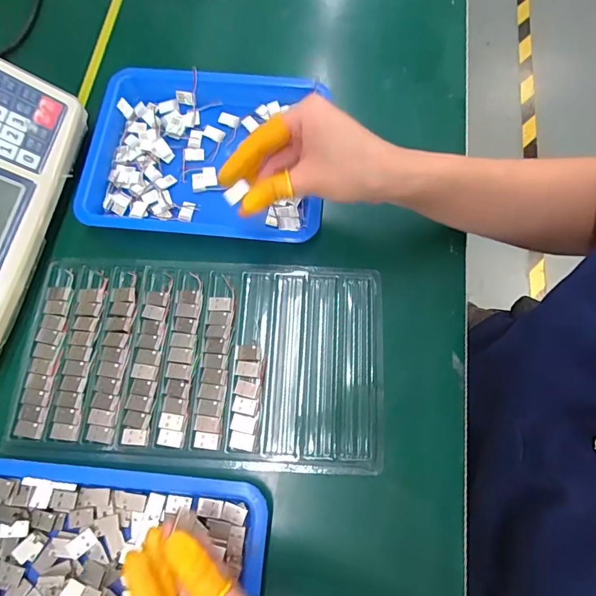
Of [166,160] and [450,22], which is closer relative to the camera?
[166,160]

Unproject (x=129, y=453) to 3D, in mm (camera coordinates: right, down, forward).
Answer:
(-130, 120, 318)

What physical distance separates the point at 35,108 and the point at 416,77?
0.37 meters

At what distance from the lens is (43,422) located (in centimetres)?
32.5

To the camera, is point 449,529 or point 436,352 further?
point 436,352

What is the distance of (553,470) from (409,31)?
17.30 inches

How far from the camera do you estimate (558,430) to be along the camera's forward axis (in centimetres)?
21.5

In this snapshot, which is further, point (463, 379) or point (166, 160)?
point (166, 160)

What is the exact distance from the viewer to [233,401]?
0.33 meters

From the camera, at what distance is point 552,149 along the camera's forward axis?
202.3cm

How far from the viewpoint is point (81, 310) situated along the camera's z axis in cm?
35.3

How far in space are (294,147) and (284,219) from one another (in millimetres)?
83

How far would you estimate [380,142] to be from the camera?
0.940 feet

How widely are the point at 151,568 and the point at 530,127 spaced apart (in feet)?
4.96

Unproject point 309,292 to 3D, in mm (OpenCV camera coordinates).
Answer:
(10, -5, 360)

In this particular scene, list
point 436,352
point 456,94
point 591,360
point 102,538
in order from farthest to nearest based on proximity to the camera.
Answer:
point 456,94, point 436,352, point 102,538, point 591,360

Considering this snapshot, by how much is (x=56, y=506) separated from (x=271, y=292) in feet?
0.74

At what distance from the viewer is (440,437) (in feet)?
1.08

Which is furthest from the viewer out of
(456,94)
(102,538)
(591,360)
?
(456,94)

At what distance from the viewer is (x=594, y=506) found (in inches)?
7.47

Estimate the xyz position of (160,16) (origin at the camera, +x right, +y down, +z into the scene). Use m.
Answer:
(-0.168, -0.346, 0.509)

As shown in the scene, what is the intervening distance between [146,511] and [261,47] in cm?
49.7

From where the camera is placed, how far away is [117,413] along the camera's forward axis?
328 millimetres
